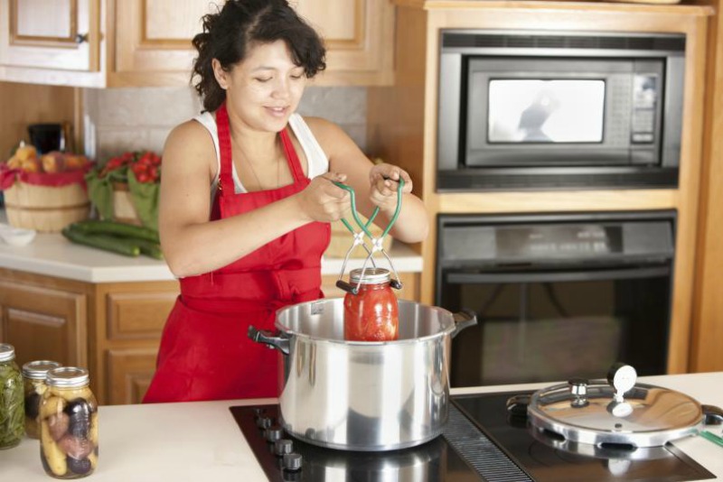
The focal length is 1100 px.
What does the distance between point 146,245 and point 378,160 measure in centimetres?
73

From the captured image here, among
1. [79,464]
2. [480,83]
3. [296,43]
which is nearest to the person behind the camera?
[79,464]

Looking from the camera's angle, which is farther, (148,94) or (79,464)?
(148,94)

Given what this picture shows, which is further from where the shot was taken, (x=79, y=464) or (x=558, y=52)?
(x=558, y=52)

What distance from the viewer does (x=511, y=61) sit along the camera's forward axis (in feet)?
9.98

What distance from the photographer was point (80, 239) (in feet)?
10.4

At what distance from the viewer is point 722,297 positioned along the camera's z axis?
130 inches

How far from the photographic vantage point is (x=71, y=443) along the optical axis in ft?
4.91

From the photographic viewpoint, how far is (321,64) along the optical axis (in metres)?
2.10

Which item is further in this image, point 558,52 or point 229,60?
point 558,52

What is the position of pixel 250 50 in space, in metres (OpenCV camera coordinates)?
(-0.20, -0.35, 2.02)

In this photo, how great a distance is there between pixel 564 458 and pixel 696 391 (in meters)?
0.46

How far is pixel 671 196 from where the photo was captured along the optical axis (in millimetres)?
3244

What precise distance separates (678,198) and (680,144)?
0.52ft

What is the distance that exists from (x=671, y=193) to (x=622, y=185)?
0.56 feet

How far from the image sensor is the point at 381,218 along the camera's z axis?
7.13ft

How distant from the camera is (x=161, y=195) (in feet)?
6.80

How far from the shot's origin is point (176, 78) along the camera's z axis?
3158 mm

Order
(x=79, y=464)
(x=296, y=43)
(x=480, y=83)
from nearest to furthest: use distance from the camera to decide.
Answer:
(x=79, y=464)
(x=296, y=43)
(x=480, y=83)

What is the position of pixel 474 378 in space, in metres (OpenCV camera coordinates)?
(0.33, 0.40, 3.19)

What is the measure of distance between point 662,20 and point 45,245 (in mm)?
1893

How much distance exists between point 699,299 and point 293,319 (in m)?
1.89

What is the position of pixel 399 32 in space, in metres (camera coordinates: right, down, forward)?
(0.11, -0.61, 3.23)
